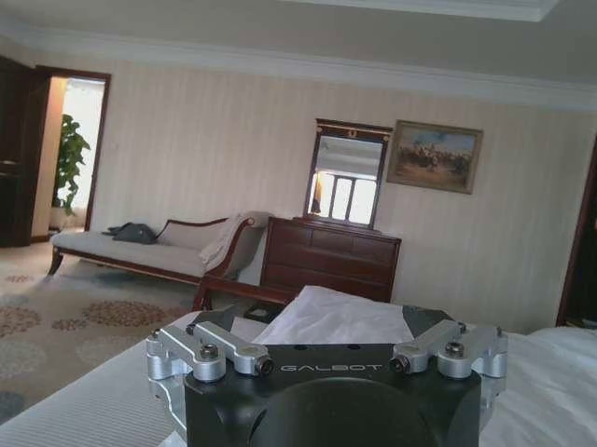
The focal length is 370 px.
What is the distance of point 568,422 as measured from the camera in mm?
811

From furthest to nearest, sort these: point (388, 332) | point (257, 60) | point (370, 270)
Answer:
point (257, 60) > point (370, 270) > point (388, 332)

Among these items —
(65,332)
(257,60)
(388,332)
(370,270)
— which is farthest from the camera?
(257,60)

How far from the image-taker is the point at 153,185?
3920mm

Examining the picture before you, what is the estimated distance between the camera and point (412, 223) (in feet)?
11.586

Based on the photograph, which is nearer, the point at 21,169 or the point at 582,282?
the point at 582,282

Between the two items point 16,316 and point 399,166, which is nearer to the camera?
point 16,316

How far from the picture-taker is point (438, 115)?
3464mm

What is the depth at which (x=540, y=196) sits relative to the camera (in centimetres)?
335.1

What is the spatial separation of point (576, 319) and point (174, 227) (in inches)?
149.92

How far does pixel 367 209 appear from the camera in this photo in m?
3.566

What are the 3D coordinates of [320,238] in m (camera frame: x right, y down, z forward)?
(0.183, 0.091, 3.199)

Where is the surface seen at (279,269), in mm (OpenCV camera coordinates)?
(-176, 366, 3265)

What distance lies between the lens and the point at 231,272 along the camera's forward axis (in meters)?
3.194

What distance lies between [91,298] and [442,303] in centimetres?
307.3

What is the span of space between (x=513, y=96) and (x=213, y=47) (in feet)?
9.649

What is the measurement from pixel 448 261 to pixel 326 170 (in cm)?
144.9

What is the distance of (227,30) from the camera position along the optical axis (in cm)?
330.4

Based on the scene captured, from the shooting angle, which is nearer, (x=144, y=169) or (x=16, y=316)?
(x=16, y=316)

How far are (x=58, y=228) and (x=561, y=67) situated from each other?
5878 millimetres

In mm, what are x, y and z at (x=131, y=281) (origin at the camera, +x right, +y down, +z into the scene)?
(-1615, 516, 3539)

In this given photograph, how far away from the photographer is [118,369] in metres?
1.066

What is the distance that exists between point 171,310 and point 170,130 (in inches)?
77.55
